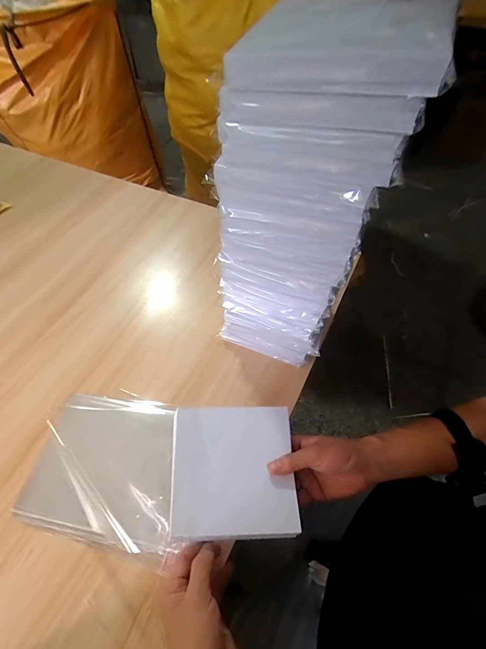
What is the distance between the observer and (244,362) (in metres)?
0.585

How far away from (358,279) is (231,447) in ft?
5.142

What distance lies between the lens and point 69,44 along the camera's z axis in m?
1.449

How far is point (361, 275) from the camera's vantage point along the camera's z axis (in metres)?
1.797

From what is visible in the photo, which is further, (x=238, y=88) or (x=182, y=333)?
(x=182, y=333)

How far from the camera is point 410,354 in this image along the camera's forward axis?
1553mm

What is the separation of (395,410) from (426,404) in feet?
0.396

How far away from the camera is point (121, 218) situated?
2.766 ft

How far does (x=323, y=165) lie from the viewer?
11.24 inches

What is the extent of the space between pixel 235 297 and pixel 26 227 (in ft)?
2.163

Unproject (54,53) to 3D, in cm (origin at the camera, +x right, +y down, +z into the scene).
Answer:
(-81.5, -116.7, 144.5)

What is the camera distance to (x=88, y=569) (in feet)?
1.377

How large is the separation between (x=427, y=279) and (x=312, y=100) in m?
1.842

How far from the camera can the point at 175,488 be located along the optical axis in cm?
39.2

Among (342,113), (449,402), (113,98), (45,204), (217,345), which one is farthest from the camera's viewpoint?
(113,98)

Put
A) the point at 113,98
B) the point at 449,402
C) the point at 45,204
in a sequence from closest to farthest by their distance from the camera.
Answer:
the point at 45,204, the point at 449,402, the point at 113,98

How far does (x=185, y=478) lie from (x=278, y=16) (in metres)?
0.456

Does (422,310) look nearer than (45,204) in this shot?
No

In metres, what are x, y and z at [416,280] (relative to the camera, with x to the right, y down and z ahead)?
(0.923, -0.230, 1.825)

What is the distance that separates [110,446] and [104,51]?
5.875 ft

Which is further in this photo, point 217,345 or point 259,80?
point 217,345

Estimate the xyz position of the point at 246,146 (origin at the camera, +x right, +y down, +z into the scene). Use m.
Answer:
(0.003, -0.153, 0.294)

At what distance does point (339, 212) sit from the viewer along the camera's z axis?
323mm
